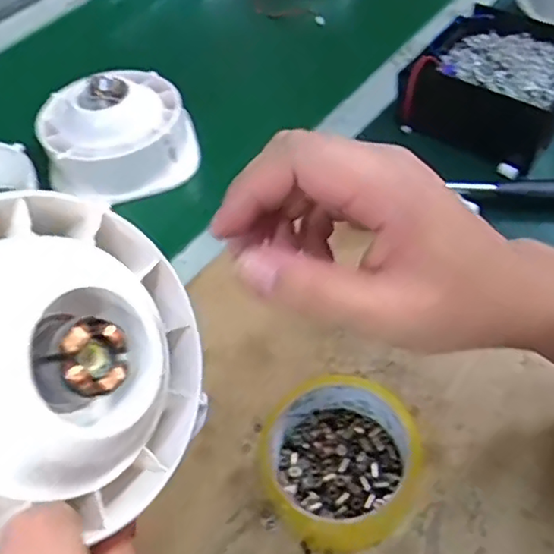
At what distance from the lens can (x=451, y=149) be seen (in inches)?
22.00

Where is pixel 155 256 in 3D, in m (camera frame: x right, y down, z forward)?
(-0.053, -0.009, 0.266)

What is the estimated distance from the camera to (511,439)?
1.239 feet

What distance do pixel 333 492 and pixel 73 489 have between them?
0.184 m

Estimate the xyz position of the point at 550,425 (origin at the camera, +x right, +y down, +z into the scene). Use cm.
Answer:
(17.5, 9.5, 37.7)

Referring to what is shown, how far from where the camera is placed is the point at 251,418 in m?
0.404

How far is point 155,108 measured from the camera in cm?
56.9

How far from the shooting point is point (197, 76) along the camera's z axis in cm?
126.6

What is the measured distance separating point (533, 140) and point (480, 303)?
0.332 meters

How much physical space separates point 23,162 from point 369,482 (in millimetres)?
396

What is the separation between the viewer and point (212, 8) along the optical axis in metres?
1.161

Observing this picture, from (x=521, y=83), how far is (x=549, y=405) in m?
0.277

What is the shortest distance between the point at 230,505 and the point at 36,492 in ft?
0.607

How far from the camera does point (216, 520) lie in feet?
1.208

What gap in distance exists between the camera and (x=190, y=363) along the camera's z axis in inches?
10.74

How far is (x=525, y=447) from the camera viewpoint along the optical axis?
37.3cm

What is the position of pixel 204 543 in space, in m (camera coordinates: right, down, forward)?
(-0.042, 0.158, 0.361)
